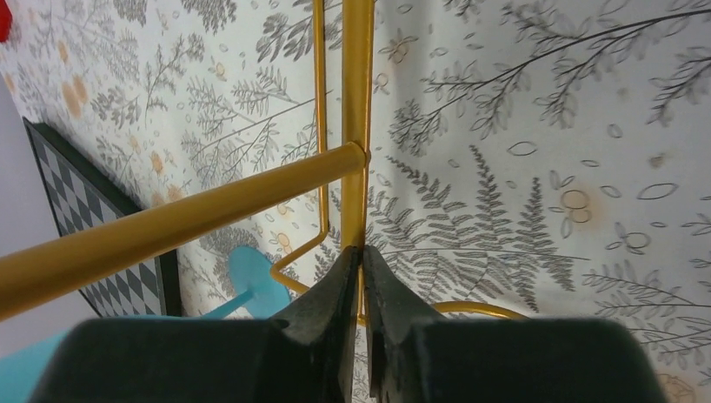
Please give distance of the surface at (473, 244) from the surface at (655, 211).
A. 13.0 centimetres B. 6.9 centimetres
B

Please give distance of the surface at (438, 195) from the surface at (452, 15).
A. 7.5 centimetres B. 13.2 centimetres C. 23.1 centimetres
A

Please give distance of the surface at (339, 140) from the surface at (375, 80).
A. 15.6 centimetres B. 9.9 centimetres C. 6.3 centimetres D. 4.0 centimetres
D

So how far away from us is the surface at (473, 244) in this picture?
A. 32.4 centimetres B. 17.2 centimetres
B

